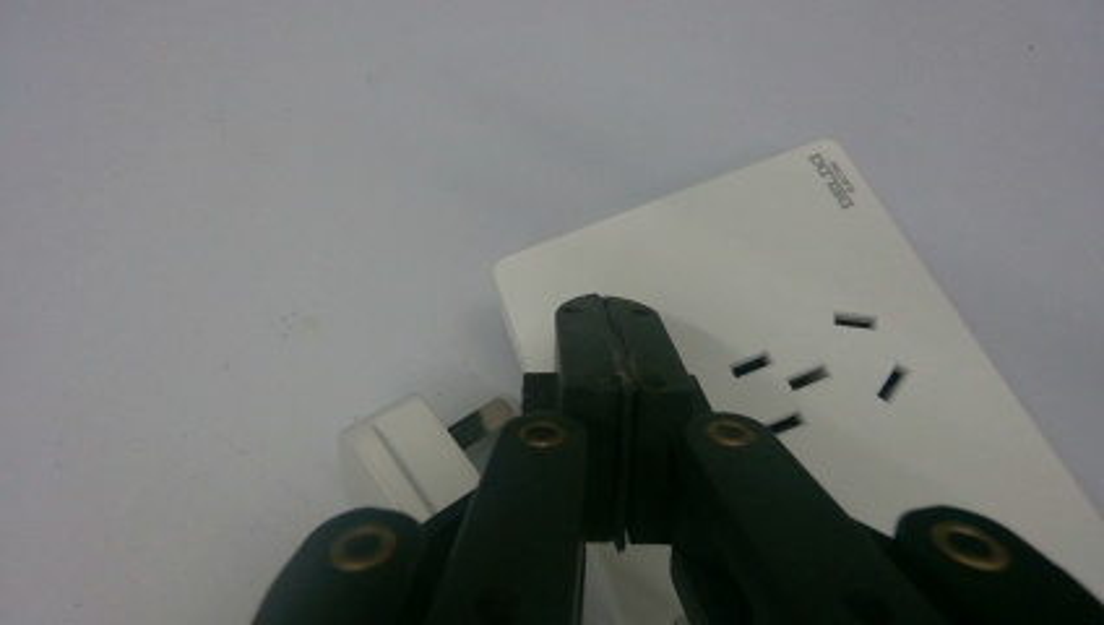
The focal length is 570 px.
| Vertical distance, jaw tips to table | 1.1 inches |
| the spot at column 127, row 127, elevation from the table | 0.0 inches |
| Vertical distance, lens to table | 5.3 inches |
